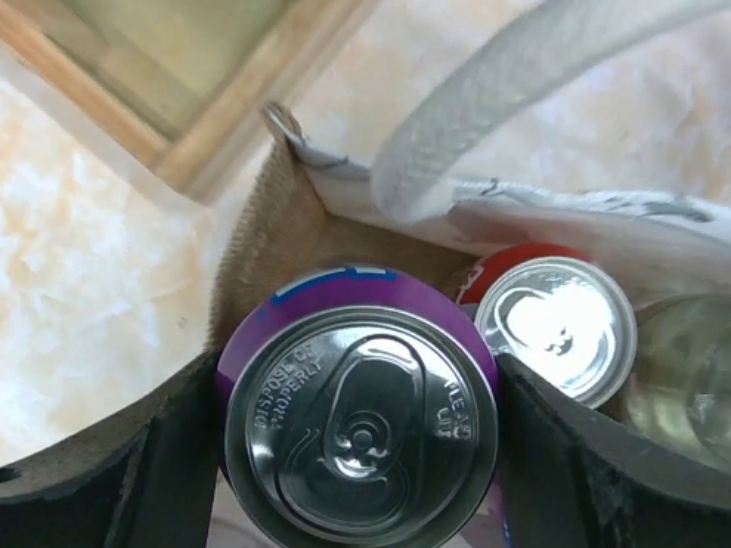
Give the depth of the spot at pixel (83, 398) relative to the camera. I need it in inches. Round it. Roughly 12 in from the viewpoint.
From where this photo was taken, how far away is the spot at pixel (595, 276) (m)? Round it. It's roughly 0.19 m from the lens.
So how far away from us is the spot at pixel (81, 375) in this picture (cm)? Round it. About 31 cm.
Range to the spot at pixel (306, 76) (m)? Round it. Estimated at 0.30 m.
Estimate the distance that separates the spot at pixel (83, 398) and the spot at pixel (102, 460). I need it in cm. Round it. About 26 cm apart.
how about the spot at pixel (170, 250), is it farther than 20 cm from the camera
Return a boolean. True
